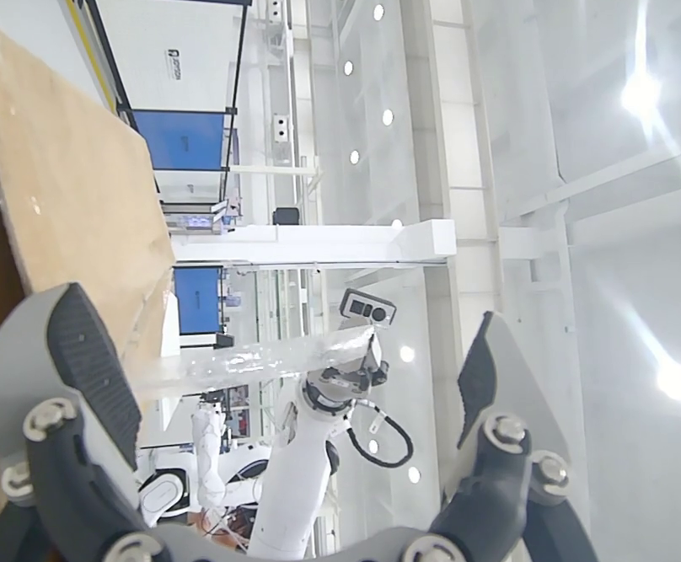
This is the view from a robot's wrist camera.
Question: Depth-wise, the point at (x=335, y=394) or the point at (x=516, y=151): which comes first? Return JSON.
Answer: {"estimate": "point at (x=335, y=394)"}

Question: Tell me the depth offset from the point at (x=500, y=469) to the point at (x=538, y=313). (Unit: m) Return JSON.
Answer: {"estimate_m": 4.70}

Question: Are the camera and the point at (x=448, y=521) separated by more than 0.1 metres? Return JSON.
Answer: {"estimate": false}

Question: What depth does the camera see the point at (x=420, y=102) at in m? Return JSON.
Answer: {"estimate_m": 5.55}

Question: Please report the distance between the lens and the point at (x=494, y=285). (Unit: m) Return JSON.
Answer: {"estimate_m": 5.23}

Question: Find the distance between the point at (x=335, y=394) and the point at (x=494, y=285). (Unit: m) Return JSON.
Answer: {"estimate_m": 5.12}

